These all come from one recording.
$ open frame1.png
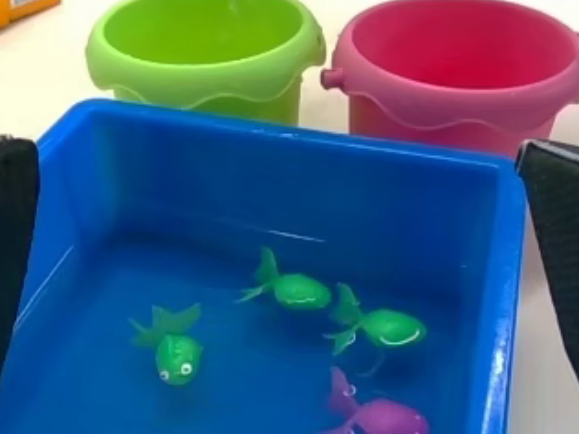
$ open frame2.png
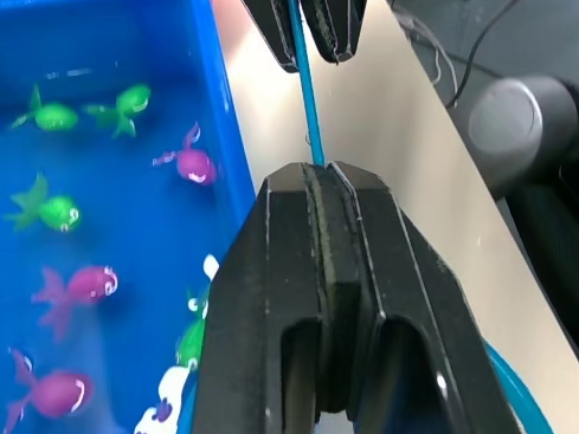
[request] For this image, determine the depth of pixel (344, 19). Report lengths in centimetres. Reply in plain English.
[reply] It's roughly 9.7 centimetres from the lens.
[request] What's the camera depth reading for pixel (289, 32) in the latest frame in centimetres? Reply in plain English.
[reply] Roughly 10.3 centimetres from the viewpoint.
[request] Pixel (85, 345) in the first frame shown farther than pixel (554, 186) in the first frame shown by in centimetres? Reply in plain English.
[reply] Looks like 20.9 centimetres.
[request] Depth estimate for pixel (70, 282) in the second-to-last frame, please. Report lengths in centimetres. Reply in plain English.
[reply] About 33.4 centimetres from the camera.
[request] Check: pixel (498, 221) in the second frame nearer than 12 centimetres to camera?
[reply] no
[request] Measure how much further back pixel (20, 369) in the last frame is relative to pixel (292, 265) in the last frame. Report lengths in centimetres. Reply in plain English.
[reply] Just about 14.9 centimetres.
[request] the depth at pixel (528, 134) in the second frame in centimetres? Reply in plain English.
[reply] I'd estimate 40.8 centimetres.
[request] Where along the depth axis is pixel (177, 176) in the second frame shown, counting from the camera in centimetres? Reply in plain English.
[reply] About 26.0 centimetres from the camera.
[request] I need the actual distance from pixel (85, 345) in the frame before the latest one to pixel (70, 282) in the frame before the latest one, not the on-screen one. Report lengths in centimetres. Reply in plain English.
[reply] Roughly 4.3 centimetres.
